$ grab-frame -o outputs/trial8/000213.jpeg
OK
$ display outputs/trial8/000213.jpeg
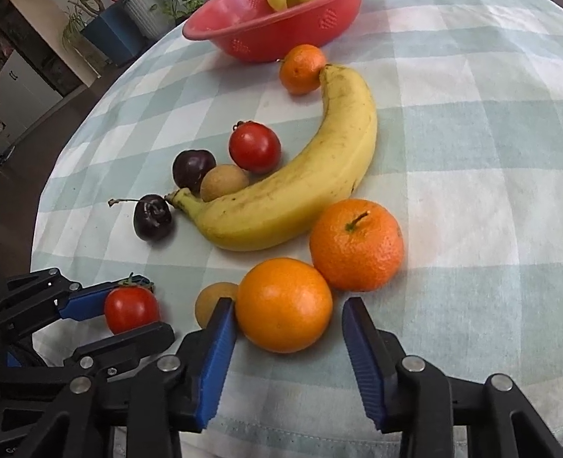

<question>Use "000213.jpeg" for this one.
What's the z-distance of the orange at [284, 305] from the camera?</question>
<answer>104 millimetres.</answer>
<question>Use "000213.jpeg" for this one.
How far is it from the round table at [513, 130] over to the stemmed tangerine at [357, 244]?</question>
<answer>123 millimetres.</answer>
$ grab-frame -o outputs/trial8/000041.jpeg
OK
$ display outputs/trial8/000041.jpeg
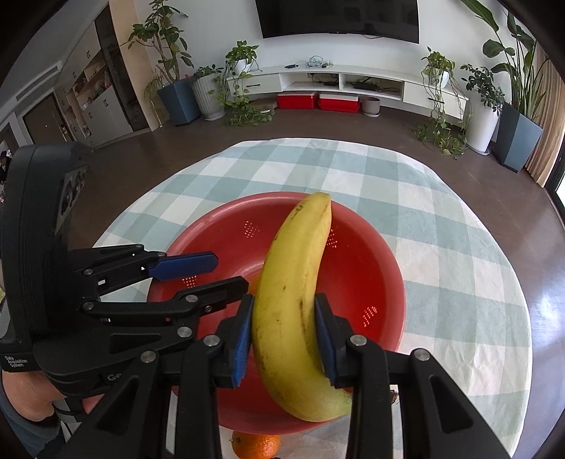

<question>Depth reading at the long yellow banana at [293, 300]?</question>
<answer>98 millimetres.</answer>
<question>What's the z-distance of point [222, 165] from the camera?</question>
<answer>352 millimetres.</answer>
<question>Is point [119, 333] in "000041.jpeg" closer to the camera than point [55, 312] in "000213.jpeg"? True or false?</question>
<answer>True.</answer>
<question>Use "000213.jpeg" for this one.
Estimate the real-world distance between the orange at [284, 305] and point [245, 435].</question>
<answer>65 millimetres.</answer>
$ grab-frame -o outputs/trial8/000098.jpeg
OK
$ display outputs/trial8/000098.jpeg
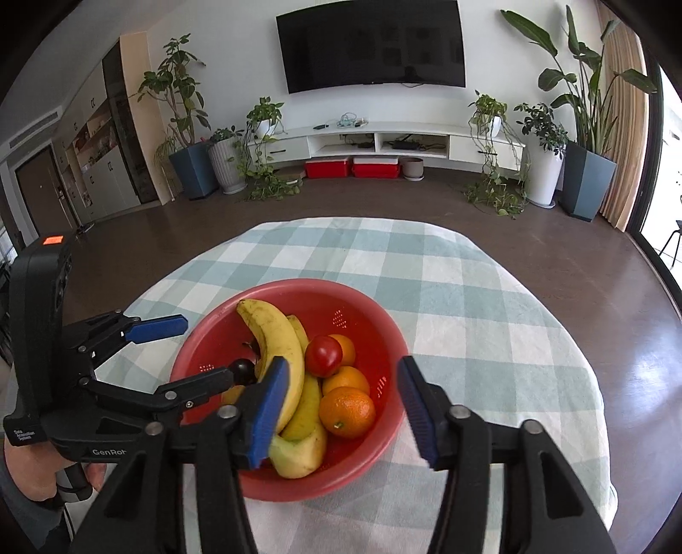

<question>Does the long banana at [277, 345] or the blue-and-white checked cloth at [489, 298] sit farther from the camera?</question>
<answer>The blue-and-white checked cloth.</answer>
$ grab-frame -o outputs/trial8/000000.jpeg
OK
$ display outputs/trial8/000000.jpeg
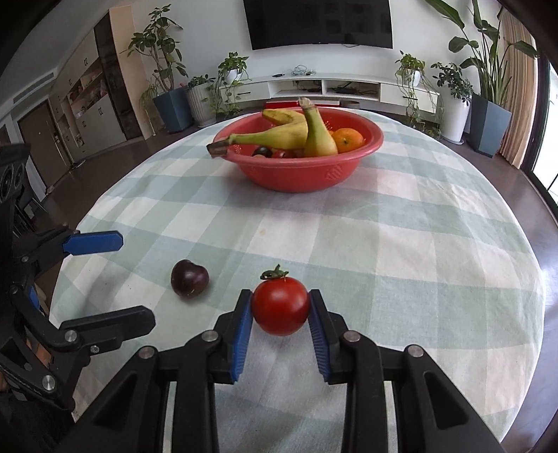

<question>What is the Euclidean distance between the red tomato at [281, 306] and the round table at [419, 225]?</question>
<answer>157 millimetres.</answer>
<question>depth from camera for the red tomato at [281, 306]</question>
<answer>99 millimetres.</answer>
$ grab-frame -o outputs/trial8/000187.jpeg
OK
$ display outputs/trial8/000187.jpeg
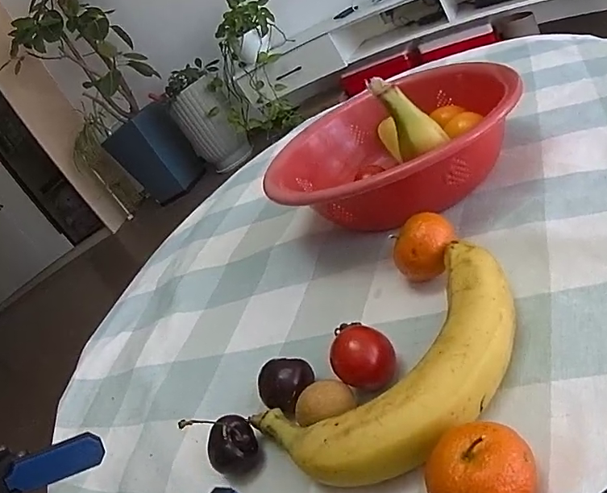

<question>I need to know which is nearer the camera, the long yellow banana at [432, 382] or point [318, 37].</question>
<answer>The long yellow banana at [432, 382].</answer>
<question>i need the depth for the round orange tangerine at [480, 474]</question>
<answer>134 millimetres.</answer>
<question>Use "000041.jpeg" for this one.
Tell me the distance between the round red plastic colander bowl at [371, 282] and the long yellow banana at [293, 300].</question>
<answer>82 millimetres.</answer>
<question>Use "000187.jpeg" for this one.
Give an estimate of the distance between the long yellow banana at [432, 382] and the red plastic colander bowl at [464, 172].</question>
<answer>158 millimetres.</answer>
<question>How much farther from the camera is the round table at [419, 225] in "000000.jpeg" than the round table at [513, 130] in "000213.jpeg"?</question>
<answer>41 millimetres.</answer>
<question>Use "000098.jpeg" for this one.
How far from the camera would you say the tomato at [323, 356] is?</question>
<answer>190 millimetres.</answer>
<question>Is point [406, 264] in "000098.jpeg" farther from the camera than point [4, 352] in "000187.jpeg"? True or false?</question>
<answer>False.</answer>
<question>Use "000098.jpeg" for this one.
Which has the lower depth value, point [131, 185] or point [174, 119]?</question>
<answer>Point [174, 119].</answer>
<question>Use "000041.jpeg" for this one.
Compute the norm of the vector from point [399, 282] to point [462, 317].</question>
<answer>110 millimetres.</answer>
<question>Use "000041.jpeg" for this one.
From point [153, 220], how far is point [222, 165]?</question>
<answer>152 millimetres.</answer>
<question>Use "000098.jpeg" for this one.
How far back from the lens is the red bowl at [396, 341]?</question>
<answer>191 millimetres.</answer>
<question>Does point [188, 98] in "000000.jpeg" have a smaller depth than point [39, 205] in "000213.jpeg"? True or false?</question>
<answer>False.</answer>
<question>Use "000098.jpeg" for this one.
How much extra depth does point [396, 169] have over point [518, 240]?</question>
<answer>583 millimetres.</answer>
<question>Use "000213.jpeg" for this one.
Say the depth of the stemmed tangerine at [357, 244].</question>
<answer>111 millimetres.</answer>
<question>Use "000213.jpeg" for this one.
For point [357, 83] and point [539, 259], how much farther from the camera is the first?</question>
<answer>58 millimetres.</answer>
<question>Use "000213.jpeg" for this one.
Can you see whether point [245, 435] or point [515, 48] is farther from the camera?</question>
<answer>Point [515, 48].</answer>
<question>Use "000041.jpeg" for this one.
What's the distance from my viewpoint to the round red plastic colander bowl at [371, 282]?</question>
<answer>152 millimetres.</answer>
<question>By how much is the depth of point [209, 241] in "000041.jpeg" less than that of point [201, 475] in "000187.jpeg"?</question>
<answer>55 millimetres.</answer>
